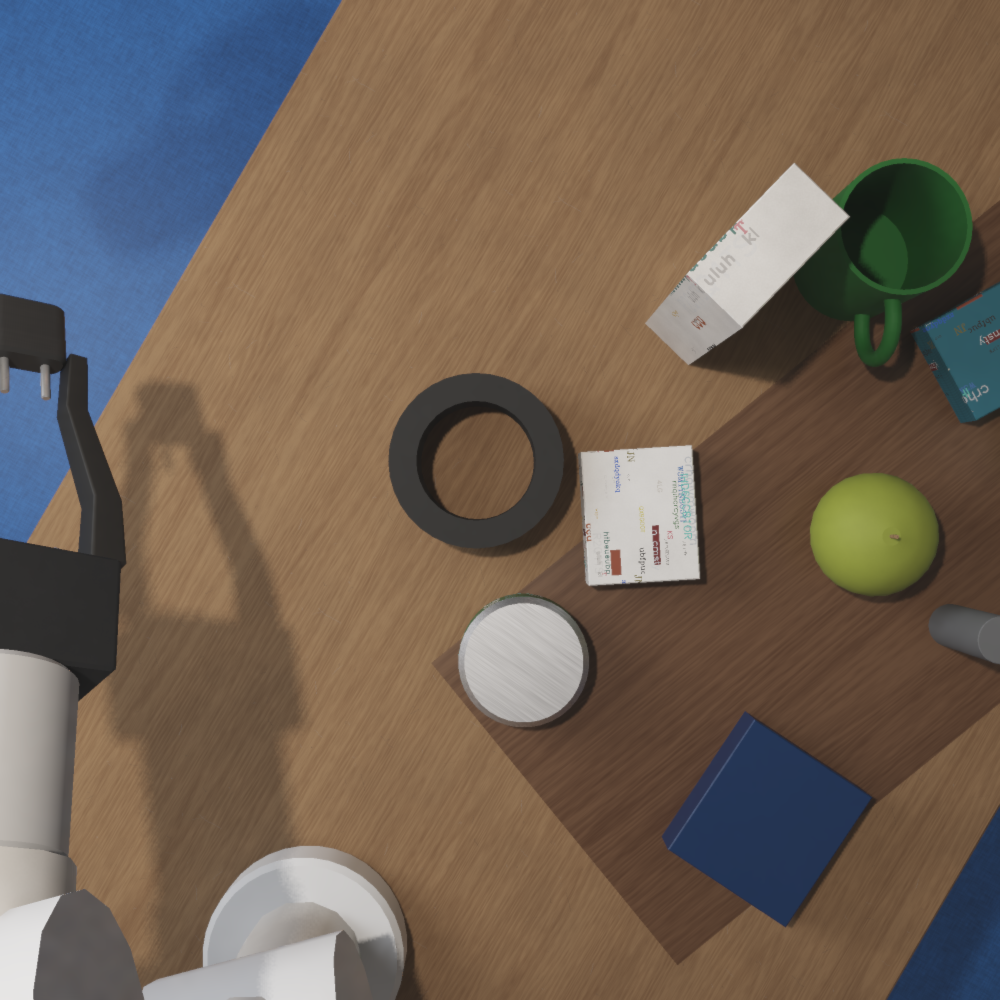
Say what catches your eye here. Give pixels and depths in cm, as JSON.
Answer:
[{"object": "box", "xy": [747, 265], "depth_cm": 63.7}]

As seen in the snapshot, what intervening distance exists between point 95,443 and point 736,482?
0.430 m

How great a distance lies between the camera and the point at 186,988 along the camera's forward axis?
648 mm

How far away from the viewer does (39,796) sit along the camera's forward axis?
18.21 inches

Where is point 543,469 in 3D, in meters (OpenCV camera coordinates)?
(0.028, -0.019, 0.774)

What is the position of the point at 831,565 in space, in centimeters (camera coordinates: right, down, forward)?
(21.0, 4.1, 77.0)

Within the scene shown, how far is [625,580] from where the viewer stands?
791 mm

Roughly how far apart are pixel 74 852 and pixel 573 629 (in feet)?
1.216

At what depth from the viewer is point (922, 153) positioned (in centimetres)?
82.1

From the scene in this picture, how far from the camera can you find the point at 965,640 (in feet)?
2.483

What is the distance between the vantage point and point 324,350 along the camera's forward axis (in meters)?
0.822

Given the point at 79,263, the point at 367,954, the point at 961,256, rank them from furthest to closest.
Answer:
the point at 79,263
the point at 367,954
the point at 961,256

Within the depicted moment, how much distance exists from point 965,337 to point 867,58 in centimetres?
20.2

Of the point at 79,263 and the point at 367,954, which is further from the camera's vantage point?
the point at 79,263

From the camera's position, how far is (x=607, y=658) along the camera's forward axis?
0.822 meters

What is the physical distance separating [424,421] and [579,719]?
0.747ft

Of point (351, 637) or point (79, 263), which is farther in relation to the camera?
point (79, 263)

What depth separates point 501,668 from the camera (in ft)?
2.582
